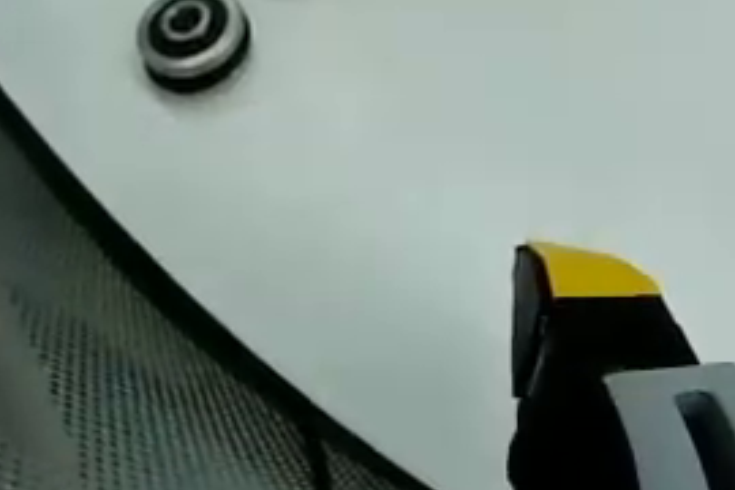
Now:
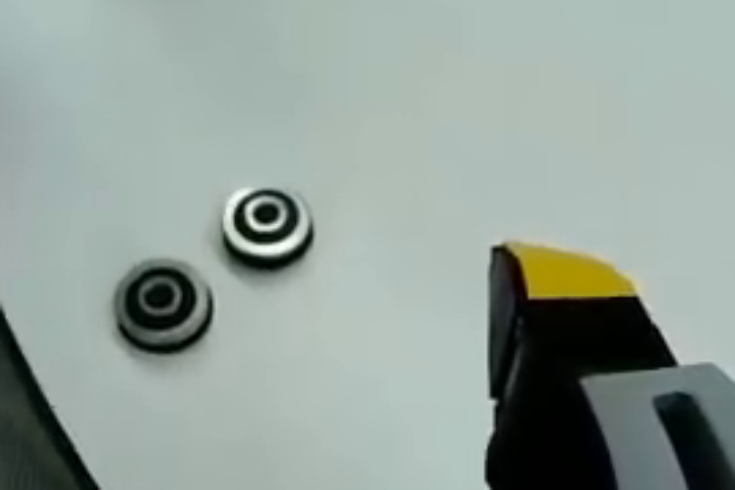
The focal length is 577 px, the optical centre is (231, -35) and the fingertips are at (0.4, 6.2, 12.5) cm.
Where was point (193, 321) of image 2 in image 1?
[225, 42]
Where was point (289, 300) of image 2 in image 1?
[320, 17]
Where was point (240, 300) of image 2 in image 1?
[270, 17]
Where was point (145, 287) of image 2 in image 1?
[168, 14]
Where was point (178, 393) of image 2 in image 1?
[216, 140]
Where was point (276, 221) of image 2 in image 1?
out of view
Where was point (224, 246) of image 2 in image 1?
out of view
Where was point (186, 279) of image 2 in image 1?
out of view
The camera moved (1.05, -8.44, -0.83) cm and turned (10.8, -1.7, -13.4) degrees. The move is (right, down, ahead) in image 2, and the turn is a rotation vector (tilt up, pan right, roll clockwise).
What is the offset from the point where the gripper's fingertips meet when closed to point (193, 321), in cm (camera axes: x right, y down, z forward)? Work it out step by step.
In image 1: (225, 42)
Lens distortion: too large to triangulate
Estimated depth ≈ 20.7 cm
Right of the camera ≈ -1.6 cm
Down from the camera ≈ 14.8 cm
From the fingertips = (right, down, depth) − fingertips = (-1.6, 14.8, 20.7) − (0.4, 6.2, 12.5) = (-2.0, 8.6, 8.2) cm
Between the fingers? no
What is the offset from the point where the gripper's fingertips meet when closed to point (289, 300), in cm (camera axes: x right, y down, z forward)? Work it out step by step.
In image 1: (320, 17)
Lens distortion: too large to triangulate
Estimated depth ≈ 22.7 cm
Right of the camera ≈ 2.6 cm
Down from the camera ≈ 15.0 cm
From the fingertips = (right, down, depth) − fingertips = (2.6, 15.0, 22.7) − (0.4, 6.2, 12.5) = (2.2, 8.8, 10.2) cm
Between the fingers? no
